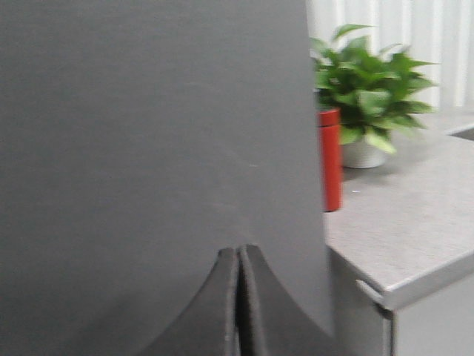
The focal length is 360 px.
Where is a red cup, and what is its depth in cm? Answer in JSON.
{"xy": [331, 159], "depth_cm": 77.0}
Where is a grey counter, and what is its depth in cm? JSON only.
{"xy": [407, 223], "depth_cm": 73.2}
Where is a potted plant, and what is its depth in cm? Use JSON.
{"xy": [366, 89], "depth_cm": 88.6}
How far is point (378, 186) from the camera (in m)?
0.90
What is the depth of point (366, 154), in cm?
98.4
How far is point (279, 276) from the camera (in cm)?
44.1
